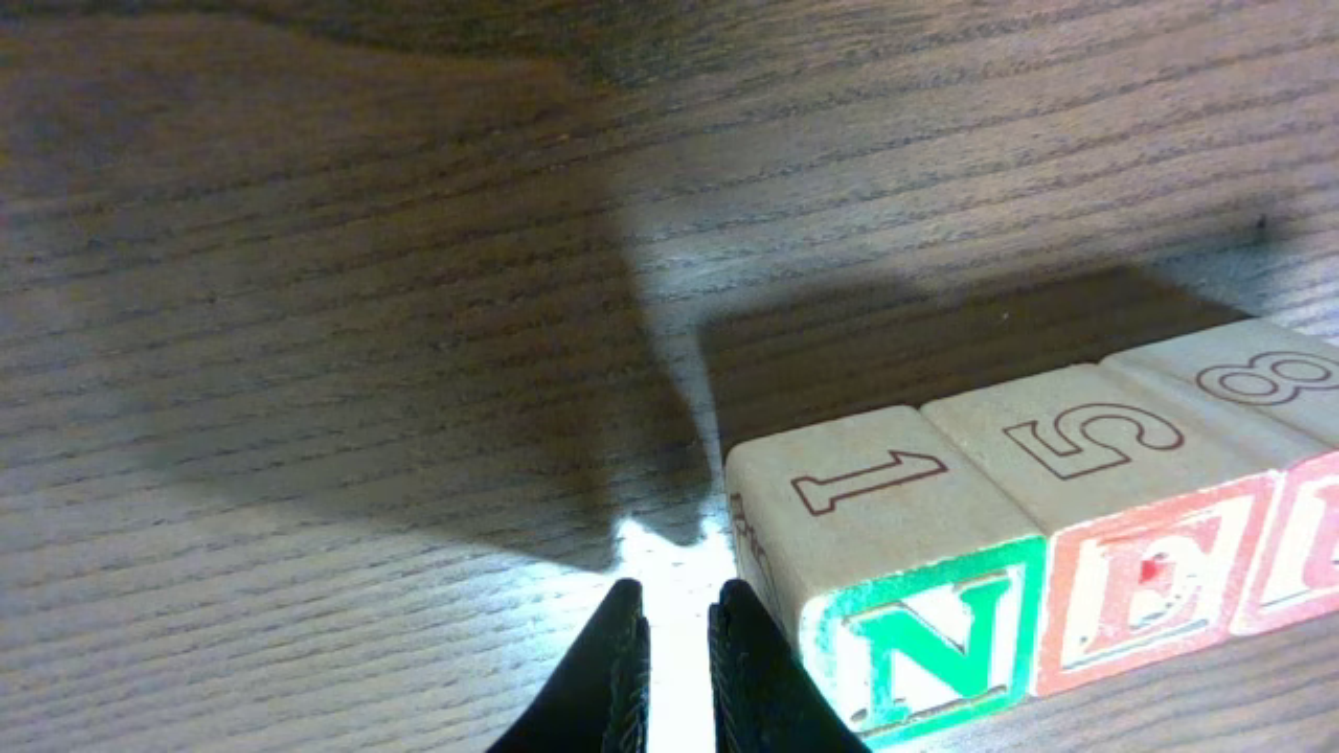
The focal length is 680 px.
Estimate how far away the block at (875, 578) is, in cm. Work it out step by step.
Actual span ≈ 3.2 cm
Endpoints: (768, 605), (1040, 537)
Span in the image = √((1040 - 768)² + (605 - 537)²) = 280 px
Depth = focal length × actual span / span in the image = 680 × 3.2 / 280 = 7.8 cm
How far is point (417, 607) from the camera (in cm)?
9.8
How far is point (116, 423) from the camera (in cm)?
7.7
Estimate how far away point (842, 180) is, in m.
0.083
